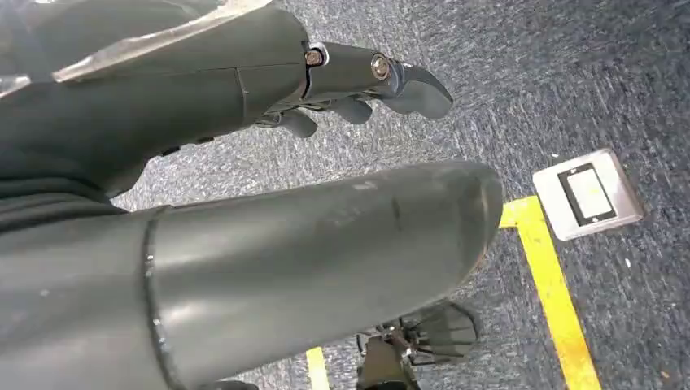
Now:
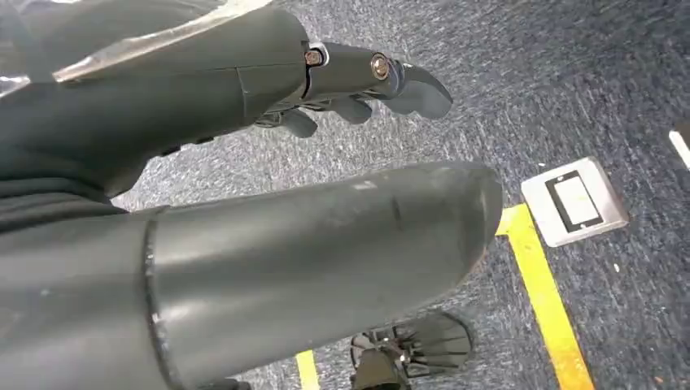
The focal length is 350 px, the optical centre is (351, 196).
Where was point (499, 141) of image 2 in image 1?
[511, 131]
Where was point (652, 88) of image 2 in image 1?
[677, 77]
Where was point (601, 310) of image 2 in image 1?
[610, 305]
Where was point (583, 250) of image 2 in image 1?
[594, 244]
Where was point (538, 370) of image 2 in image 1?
[543, 362]
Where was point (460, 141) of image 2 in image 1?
[471, 130]
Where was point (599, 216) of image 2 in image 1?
[612, 210]
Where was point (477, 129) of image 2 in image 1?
[488, 117]
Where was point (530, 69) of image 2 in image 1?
[546, 55]
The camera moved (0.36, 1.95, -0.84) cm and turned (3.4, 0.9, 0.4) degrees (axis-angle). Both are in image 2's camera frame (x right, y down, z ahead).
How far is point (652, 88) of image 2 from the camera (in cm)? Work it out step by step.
Match in image 1: (677, 77)
Lens distortion: small
Corrected for the turn = (677, 77) rotated by (-3.4, -0.9, -0.4) degrees = (660, 99)
Shift in y = 99 − 88 = 11 px
Pixels from centre = 99 − 196 = -97 px
Depth = (focal length × move down − pixels from centre × move ahead) / shift = (350 × 1.95 − (-97) × (-0.84)) / 11 = (682.5 − 81.48) / 11 = 601.02 / 11 = 54.6 cm
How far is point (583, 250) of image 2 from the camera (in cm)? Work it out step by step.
Match in image 1: (594, 244)
Lens distortion: small
Corrected for the turn = (594, 244) rotated by (-3.4, -0.9, -0.4) degrees = (589, 263)
Shift in y = 263 − 250 = 13 px
Pixels from centre = 263 − 196 = 67 px
Depth = (focal length × move down − pixels from centre × move ahead) / shift = (350 × 1.95 − 67 × (-0.84)) / 13 = (682.5 − (-56.28)) / 13 = 738.78 / 13 = 56.8 cm
